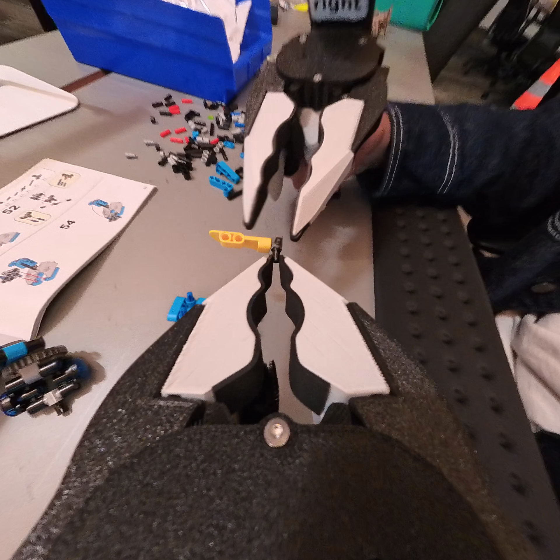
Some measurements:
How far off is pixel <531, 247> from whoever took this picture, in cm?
It's 21.7 cm away.
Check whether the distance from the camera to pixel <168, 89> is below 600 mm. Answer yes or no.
Yes
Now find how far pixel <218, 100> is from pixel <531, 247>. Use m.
Close to 0.455 m.
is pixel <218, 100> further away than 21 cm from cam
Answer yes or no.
Yes
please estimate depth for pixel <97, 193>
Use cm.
Pixel <97, 193> sits about 24.6 cm away.
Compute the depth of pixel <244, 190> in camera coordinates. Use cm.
Somewhere near 15.5 cm.
